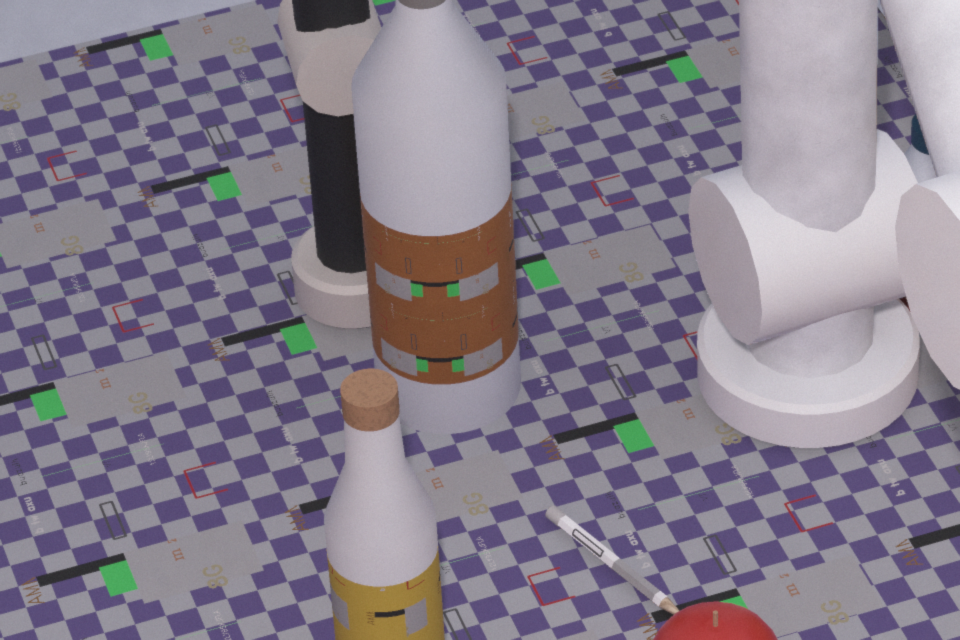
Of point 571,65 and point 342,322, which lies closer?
point 342,322

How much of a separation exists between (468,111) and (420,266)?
0.364ft

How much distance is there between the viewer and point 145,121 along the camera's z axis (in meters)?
2.584

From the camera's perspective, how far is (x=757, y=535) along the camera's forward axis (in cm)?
226.8

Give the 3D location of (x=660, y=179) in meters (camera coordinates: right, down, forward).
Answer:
(0.116, -0.090, 2.515)

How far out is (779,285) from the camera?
224.0 centimetres

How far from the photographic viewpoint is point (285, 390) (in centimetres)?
238.0

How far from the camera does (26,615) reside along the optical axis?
7.366ft

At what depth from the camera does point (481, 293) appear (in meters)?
2.280

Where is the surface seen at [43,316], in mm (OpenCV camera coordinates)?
(-272, -2, 2441)

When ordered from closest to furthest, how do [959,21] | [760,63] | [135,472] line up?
[959,21]
[760,63]
[135,472]

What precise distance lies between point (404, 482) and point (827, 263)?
1.055 feet

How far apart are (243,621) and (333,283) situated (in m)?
0.259

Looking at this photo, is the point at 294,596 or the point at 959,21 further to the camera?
the point at 294,596

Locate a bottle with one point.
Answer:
[380,525]

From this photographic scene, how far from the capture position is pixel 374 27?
2.297 meters

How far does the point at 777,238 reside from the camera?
2.236 metres

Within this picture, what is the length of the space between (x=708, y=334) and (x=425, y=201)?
0.728 ft
